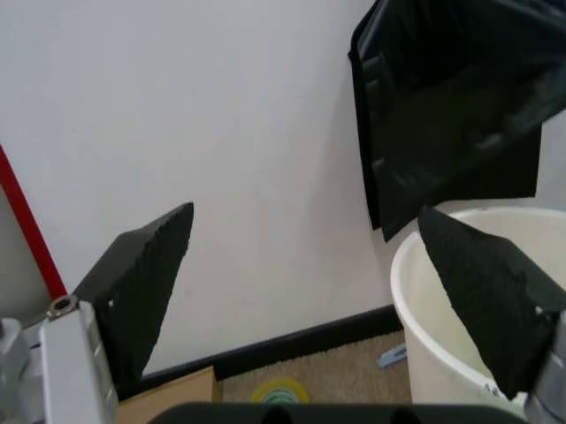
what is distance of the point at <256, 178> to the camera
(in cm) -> 53.6 cm.
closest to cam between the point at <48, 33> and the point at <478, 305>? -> The point at <478, 305>.
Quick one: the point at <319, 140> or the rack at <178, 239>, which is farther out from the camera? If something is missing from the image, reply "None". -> None
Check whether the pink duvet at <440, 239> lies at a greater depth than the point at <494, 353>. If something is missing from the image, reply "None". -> None
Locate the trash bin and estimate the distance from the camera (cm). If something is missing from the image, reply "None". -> <425, 354>, 27.0 cm
